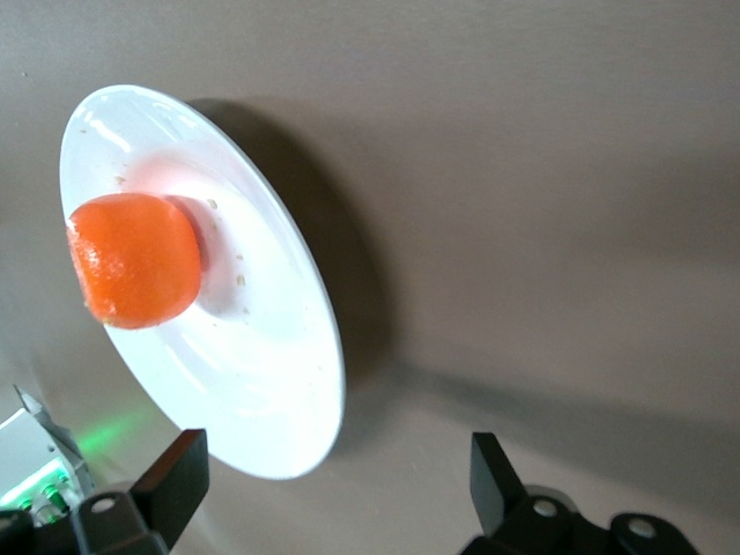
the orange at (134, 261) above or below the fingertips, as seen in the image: Above.
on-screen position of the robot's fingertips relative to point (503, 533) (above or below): Above.
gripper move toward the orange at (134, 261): Left by 10 cm, up by 6 cm and forward by 5 cm.
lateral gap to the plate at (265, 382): Left by 5 cm.
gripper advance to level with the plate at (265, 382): 9 cm.
